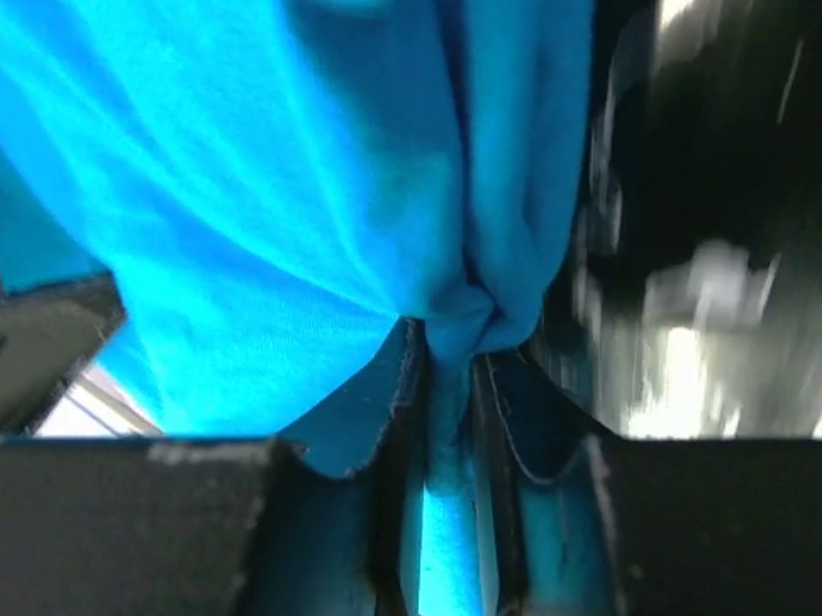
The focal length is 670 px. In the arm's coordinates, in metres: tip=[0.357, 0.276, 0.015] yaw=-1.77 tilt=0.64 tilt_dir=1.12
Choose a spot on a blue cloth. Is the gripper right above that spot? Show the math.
Blue cloth: at (258, 70)
Spot straight below the gripper: (464, 307)
Gap right in the image ≈ -0.033 m
Gap up in the image ≈ 0.058 m
Image right, in the arm's axes = (cos(yaw), sin(yaw)) = (cos(-1.77), sin(-1.77)) = (-0.198, -0.980)
Image up, in the arm's axes = (-sin(yaw), cos(yaw)) = (0.980, -0.198)
Move = gap right × image right + gap up × image up = -0.033 × (-0.198, -0.980) + 0.058 × (0.980, -0.198) = (0.063, 0.021) m
Target = tip + move = (0.357, 0.276) + (0.063, 0.021) = (0.420, 0.297) m
Distance to move = √(0.063² + 0.021²) = 0.066 m
Lined up (within 0.02 m)? 0.066 ≥ 0.02, so no
